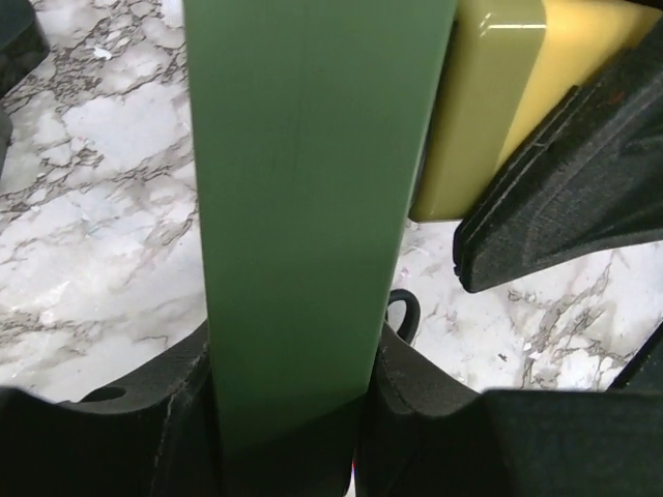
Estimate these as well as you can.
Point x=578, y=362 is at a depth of 14 inches.
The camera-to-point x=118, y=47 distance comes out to 10 inches.
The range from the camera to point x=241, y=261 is 3 inches.
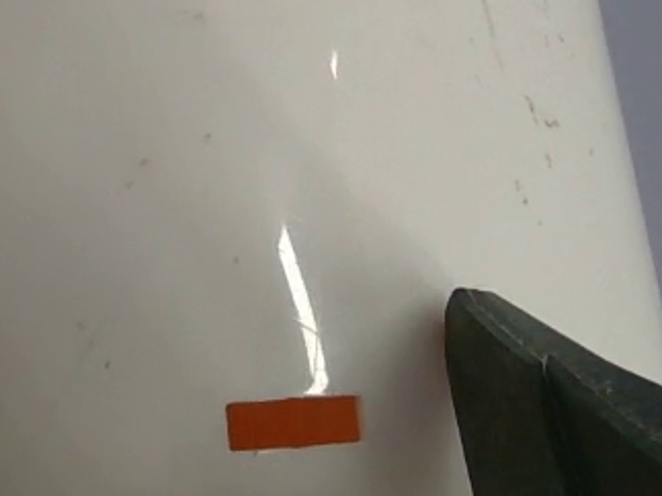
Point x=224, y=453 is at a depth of 5 inches.
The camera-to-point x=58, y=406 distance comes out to 5 inches.
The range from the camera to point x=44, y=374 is 5 inches.
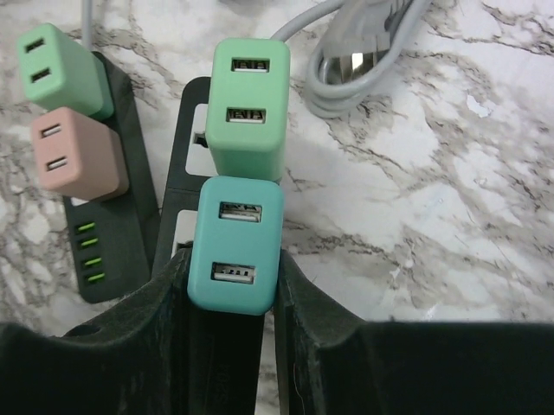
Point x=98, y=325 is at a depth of 3 inches.
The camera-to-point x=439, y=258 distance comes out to 9 inches.
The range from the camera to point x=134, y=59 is 10 inches.
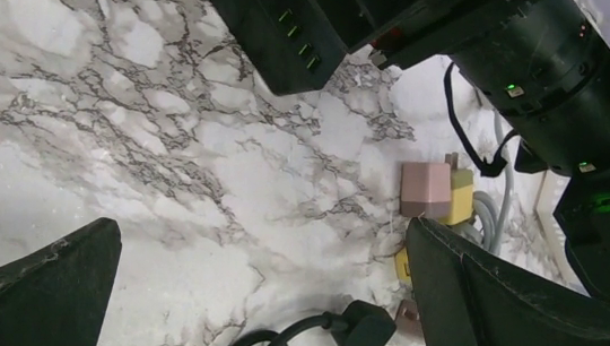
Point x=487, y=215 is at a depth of 18 inches.
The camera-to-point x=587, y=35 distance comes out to 9 inches.
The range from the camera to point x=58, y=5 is 8 inches.
